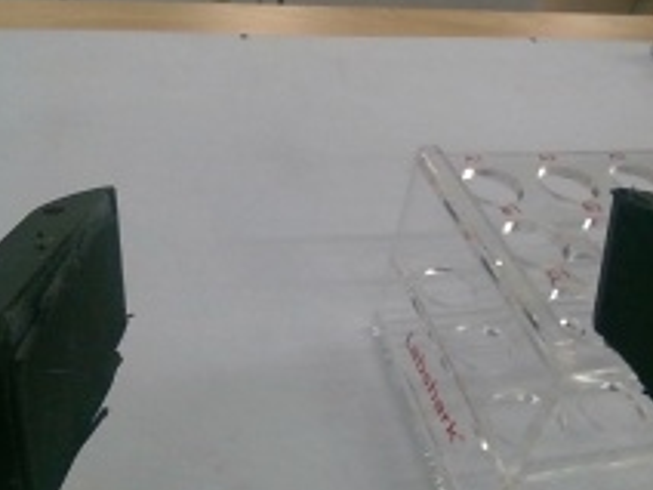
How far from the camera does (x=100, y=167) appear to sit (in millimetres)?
277

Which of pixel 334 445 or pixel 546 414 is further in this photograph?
pixel 334 445

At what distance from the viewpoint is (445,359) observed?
0.18m

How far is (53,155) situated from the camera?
279 mm

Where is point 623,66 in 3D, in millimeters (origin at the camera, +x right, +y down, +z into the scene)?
(193, -117, 441)

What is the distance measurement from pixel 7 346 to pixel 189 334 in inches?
6.07

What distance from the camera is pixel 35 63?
337 millimetres

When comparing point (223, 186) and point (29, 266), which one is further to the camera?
point (223, 186)

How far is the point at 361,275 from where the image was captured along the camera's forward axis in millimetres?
250

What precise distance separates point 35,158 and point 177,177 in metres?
0.06

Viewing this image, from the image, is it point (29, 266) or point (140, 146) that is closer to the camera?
point (29, 266)

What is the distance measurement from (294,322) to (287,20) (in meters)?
0.31

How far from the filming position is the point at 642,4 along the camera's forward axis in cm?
171.8

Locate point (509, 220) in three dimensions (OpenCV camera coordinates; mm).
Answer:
(46, -6, 172)

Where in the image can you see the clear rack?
[565,343]

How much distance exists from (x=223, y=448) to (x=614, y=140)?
0.28 metres

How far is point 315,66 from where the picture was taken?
381mm

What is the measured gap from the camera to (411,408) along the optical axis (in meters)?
0.21
